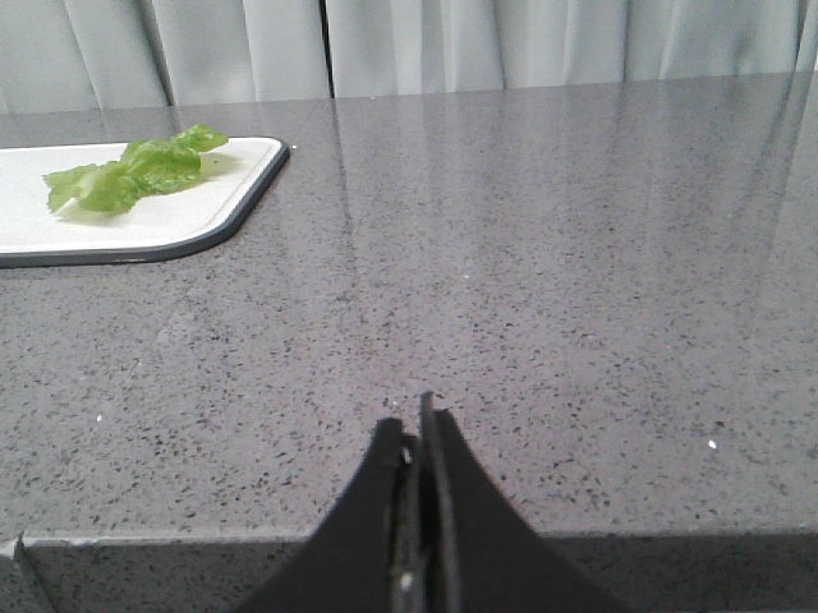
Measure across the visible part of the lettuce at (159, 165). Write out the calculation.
True size ≈ 13.5 cm
Endpoints: (49, 207), (228, 140)
Size in pixels = √((228 − 49)² + (207 − 140)²) = 191 px
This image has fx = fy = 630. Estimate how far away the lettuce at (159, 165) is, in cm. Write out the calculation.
Depth = focal length × true size / size in pixels = 630 × 13.5 / 191 = 44.5 cm
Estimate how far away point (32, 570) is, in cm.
20.0
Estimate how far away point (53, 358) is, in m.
0.28
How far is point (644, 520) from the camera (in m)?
0.19
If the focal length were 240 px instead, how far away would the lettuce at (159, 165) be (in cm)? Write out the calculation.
Depth = focal length × true size / size in pixels = 240 × 13.5 / 191 = 17.0 cm
